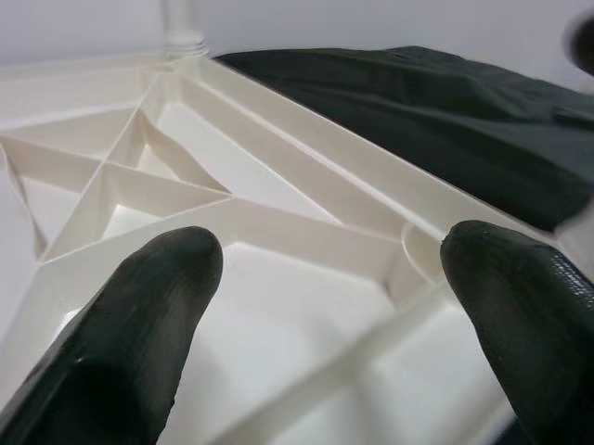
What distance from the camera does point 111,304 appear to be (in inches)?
2.46

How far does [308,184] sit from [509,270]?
20.0 cm

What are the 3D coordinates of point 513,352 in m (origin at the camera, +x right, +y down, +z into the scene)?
(0.041, 0.026, 0.074)

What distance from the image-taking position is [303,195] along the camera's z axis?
0.266m

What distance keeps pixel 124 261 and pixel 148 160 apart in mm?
232

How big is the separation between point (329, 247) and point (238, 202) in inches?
2.24

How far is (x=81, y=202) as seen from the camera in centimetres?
20.9

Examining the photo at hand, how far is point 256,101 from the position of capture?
0.341 m

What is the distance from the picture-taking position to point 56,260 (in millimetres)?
163

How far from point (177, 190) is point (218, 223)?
0.034 meters

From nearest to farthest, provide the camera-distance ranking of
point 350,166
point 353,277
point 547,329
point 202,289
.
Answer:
1. point 547,329
2. point 202,289
3. point 353,277
4. point 350,166

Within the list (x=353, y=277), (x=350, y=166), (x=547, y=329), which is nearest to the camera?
(x=547, y=329)

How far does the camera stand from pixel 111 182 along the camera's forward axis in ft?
0.752

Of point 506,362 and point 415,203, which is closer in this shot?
point 506,362

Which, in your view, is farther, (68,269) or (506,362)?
(68,269)

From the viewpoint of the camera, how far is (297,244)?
214mm

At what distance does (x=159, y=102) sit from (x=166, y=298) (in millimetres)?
356

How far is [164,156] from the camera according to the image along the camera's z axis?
0.944ft

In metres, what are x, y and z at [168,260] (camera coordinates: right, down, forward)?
(-0.027, 0.008, 0.076)

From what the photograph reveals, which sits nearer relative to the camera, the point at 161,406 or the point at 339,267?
the point at 161,406

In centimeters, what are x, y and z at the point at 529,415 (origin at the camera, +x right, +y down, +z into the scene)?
(4.2, 3.7, 7.0)

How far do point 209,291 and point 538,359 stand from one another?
7.2 cm

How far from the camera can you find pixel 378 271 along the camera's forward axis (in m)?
0.205
